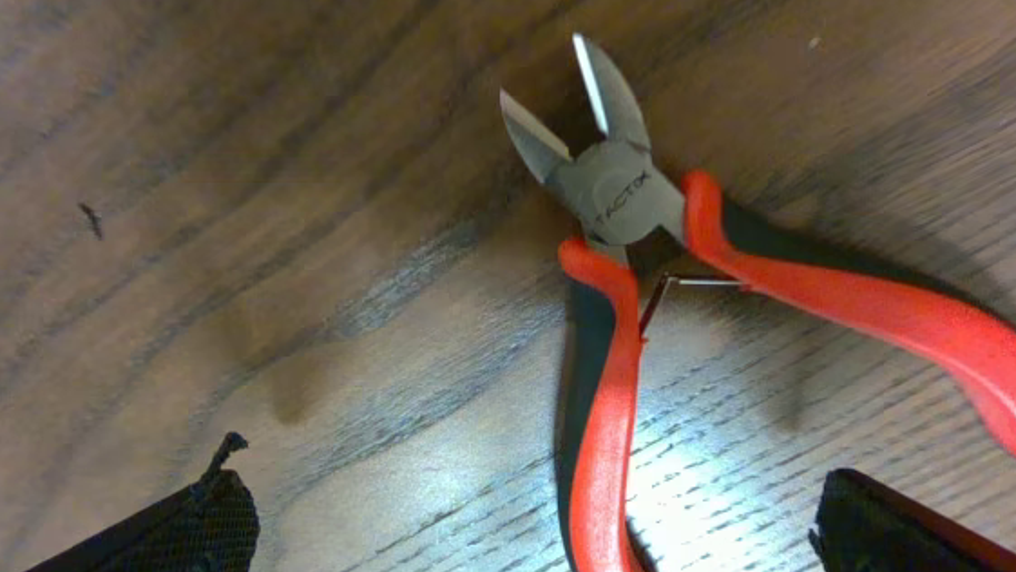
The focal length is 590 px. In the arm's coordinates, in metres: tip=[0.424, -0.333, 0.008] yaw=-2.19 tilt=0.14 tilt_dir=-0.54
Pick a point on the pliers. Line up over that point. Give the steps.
Pliers: pixel (864, 294)
Where the gripper would land: (531, 464)
Error right in the picture ≈ 0.049 m
Error up in the picture ≈ 0.038 m
Picture right, in the arm's axes = (cos(yaw), sin(yaw)) = (cos(-2.19), sin(-2.19)) = (-0.580, -0.814)
Picture up, in the arm's axes = (-sin(yaw), cos(yaw)) = (0.814, -0.580)
Move = error right * picture right + error up * picture up = 0.049 * (-0.580, -0.814) + 0.038 * (0.814, -0.580) = (0.003, -0.062) m
Goal = tip + move = (0.424, -0.333) + (0.003, -0.062) = (0.427, -0.395) m
Length of the move = sqrt(0.003^2 + (-0.062)^2) = 0.062 m
Already lined up (within 0.02 m)? 0.062 >= 0.02, so no
